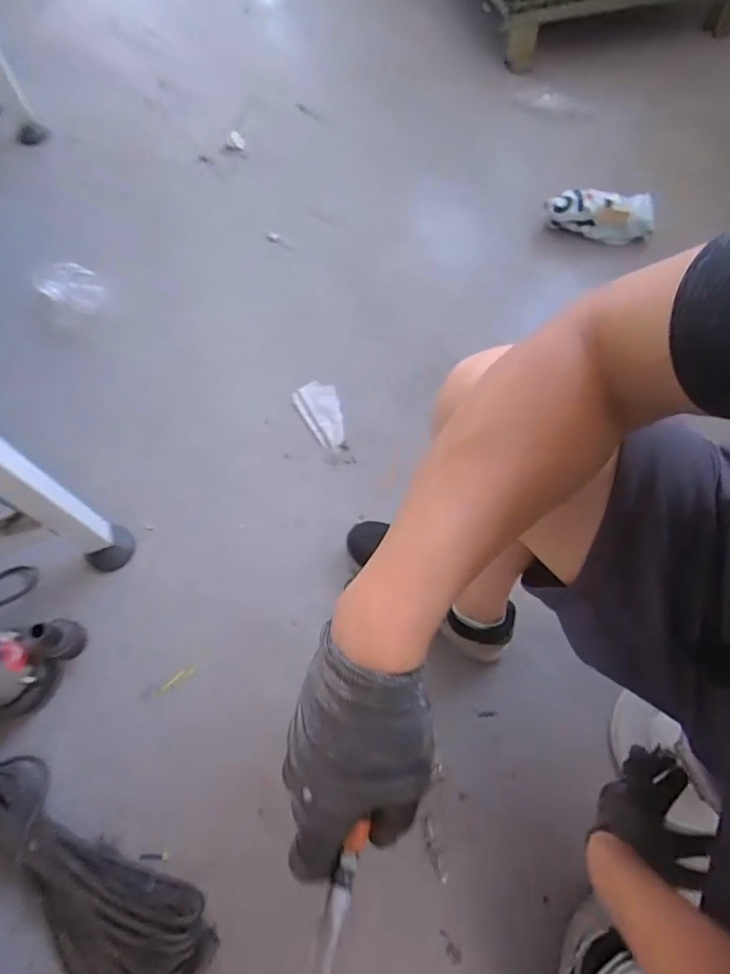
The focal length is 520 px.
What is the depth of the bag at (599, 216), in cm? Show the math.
Endpoints: (544, 211), (654, 222)
True size: about 23.6 cm
Apparent size = sqrt((654 - 544)^2 + (222 - 211)^2) = 111 px
Depth = focal length * true size / apparent size = 520 * 23.6 / 111 = 110.6 cm
